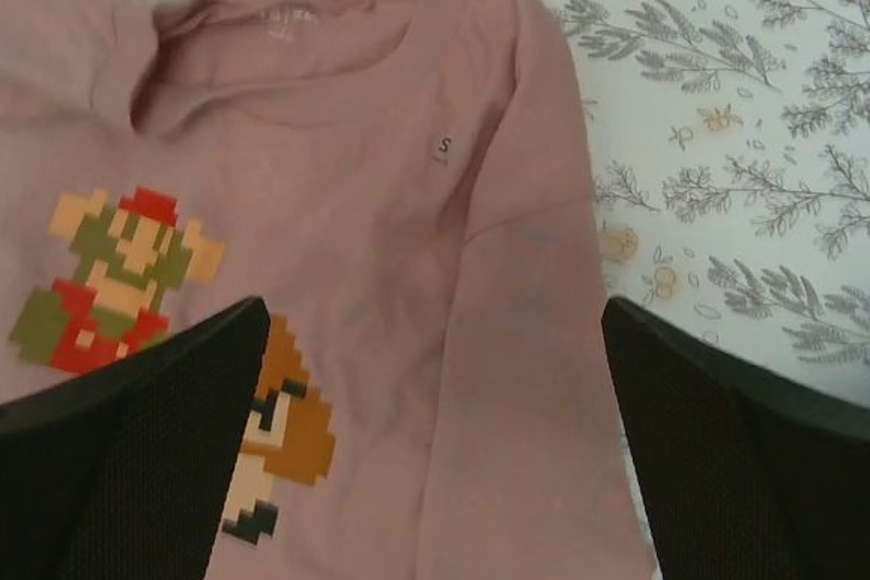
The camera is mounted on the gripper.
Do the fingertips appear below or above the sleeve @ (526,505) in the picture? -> above
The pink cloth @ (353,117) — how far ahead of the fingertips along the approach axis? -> 149 mm
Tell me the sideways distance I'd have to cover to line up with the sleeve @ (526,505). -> right: 41 mm
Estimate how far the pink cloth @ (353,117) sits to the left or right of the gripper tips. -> left: 41 mm
